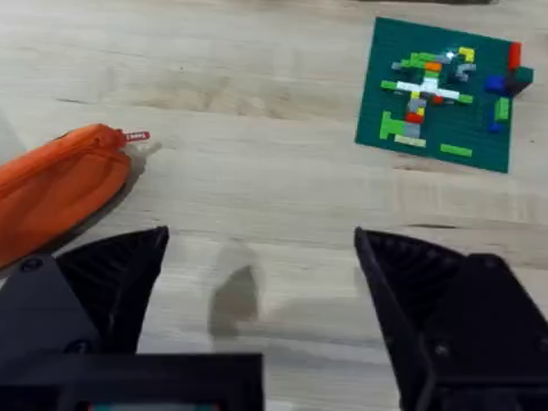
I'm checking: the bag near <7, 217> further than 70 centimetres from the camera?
No

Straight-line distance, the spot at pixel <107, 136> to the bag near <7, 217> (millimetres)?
Just about 109 millimetres.

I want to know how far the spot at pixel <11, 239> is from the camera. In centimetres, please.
Roughly 36.0 centimetres.

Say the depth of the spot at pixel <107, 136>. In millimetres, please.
It's about 371 millimetres away.

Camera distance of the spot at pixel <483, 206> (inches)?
I'd say 17.3 inches.

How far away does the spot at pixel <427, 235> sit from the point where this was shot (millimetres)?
Approximately 429 millimetres.

